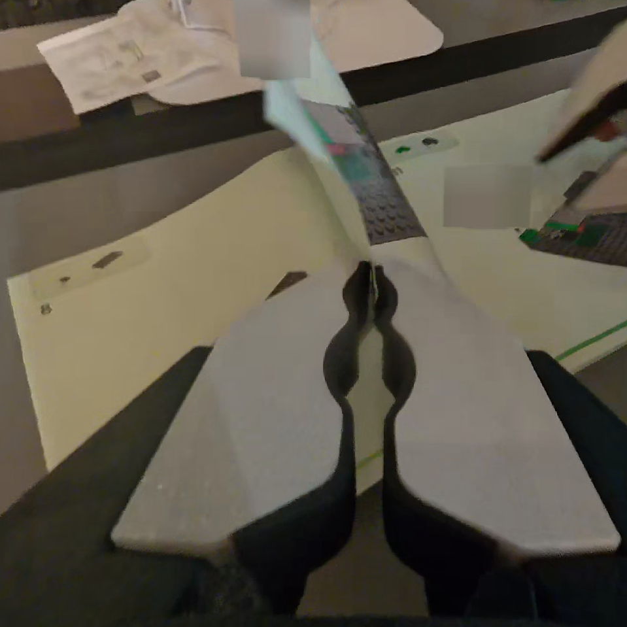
Between the spot at pixel (416, 472) and the spot at pixel (155, 323), the one that lies farther from the camera is the spot at pixel (155, 323).
As far as I can tell, the spot at pixel (308, 376) is 9.0 centimeters from the camera.
The distance between the lens and the spot at pixel (90, 364) is 24.2 centimeters.
The estimated distance from the spot at pixel (586, 255) to the spot at pixel (90, 364) is 24.2 centimeters.
Relative to the camera, the spot at pixel (159, 262) sits at a depth of 27.5 centimeters.
